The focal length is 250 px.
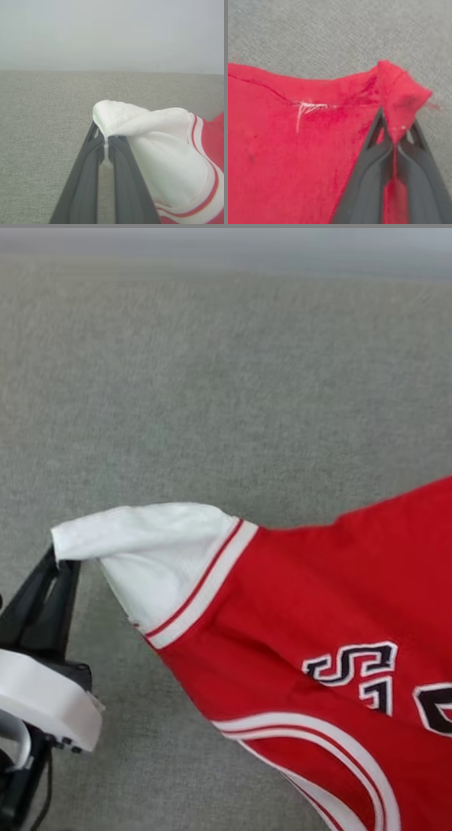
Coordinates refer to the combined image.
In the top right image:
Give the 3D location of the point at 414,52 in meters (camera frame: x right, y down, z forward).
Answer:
(0.068, -0.055, 0.214)

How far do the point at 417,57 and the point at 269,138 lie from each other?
0.140 metres

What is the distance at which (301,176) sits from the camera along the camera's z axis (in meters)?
0.167

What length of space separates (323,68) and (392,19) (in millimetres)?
84

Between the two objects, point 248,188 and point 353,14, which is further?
point 353,14

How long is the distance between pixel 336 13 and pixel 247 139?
13.7 cm

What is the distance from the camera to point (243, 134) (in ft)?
0.613

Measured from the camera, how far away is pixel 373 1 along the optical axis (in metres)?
0.239

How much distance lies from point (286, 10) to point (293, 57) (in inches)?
2.05

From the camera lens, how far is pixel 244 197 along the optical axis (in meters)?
0.172

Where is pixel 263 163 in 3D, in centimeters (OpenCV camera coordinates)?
(-5.0, 3.4, 17.8)

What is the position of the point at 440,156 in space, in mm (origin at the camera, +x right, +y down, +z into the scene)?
(78, 35, 181)

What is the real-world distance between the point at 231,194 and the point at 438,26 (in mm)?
221

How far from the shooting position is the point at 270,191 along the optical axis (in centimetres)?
17.1

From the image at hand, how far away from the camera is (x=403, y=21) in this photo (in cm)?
22.8

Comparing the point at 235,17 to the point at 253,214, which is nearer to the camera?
the point at 253,214

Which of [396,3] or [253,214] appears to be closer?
[253,214]

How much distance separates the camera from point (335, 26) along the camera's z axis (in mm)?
229

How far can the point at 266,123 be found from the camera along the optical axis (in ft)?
0.615

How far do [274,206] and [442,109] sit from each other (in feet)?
0.466

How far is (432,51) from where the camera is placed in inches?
8.43
